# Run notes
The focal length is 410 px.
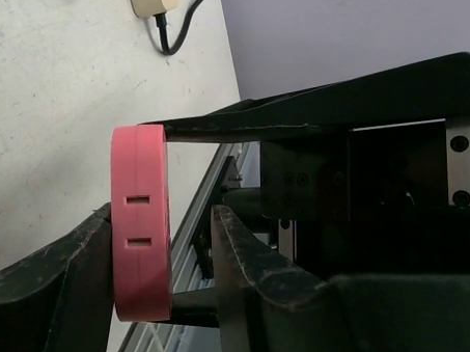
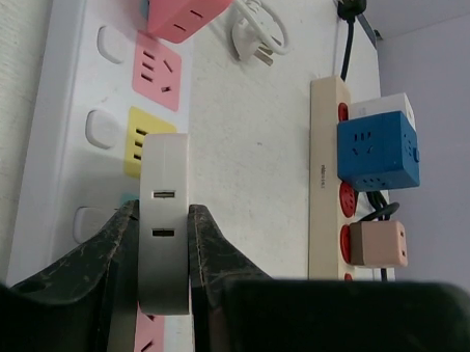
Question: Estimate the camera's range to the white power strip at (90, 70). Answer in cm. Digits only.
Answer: 17.6

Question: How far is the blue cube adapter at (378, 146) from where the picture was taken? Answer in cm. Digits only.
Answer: 37.5

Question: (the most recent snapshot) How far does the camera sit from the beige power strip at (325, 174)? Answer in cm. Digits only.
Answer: 40.5

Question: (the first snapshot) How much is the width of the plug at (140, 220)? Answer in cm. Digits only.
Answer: 1.8

